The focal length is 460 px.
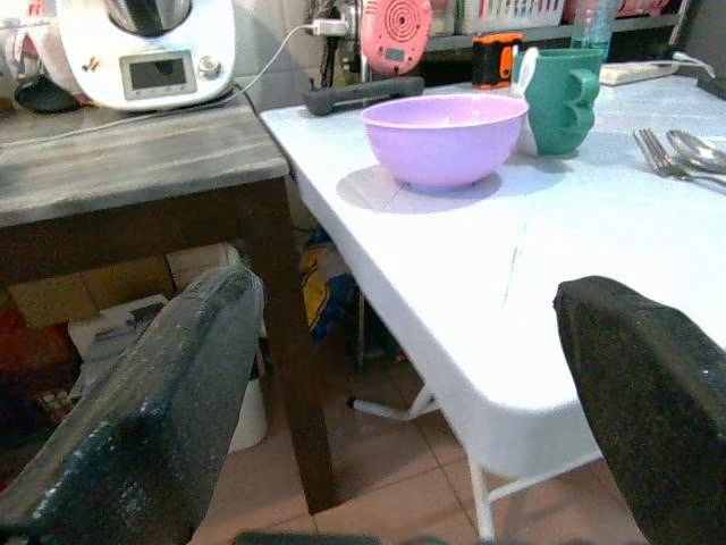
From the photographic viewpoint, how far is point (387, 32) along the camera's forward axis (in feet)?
2.578

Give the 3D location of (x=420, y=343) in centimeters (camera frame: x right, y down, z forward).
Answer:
(3.3, 4.3, 25.6)

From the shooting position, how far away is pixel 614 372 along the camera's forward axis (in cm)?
7.9

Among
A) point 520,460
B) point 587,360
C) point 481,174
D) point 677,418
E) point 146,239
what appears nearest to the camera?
point 677,418

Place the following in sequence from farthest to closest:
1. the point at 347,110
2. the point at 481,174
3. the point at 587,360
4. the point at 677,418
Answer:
the point at 347,110 > the point at 481,174 > the point at 587,360 > the point at 677,418

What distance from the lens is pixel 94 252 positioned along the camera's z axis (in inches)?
19.93

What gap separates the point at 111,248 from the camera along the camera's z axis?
1.671 feet

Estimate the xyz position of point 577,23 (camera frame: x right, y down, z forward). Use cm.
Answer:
(41.5, -46.3, 87.7)

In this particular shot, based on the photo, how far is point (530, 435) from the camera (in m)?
0.191

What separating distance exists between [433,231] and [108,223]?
0.356 metres

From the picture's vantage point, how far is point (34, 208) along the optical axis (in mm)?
461

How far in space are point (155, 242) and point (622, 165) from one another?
495 millimetres

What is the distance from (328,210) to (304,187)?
100 mm

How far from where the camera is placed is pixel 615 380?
0.079m

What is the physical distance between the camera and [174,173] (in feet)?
1.698

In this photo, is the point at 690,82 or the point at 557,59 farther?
the point at 690,82

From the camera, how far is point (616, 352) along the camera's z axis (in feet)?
0.256

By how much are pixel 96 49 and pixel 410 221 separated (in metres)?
0.726

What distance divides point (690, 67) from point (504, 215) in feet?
2.427

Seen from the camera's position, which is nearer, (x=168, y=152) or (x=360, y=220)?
(x=360, y=220)

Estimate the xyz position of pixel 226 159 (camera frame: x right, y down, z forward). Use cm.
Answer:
(-16.1, -12.6, 54.6)

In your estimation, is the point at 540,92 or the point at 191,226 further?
the point at 191,226

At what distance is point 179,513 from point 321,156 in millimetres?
504
